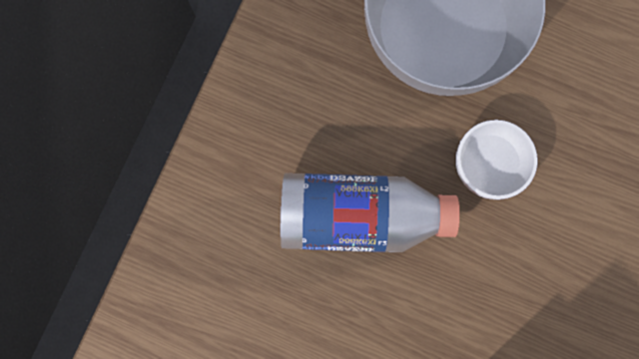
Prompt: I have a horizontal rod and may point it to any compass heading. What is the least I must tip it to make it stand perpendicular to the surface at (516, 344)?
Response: Approx. 90 degrees

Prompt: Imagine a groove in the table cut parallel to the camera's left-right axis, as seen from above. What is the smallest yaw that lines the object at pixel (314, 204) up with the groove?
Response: Approx. 2 degrees

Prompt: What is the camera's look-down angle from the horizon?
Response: Approx. 82 degrees

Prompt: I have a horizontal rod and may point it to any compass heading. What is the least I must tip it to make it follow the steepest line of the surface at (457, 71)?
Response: Approx. 0 degrees

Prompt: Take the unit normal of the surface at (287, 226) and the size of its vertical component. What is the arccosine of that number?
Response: Approx. 30 degrees

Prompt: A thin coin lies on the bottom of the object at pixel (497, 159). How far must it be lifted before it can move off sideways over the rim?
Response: Approx. 0.019 meters

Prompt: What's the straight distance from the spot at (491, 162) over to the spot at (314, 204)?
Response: Approx. 0.149 meters

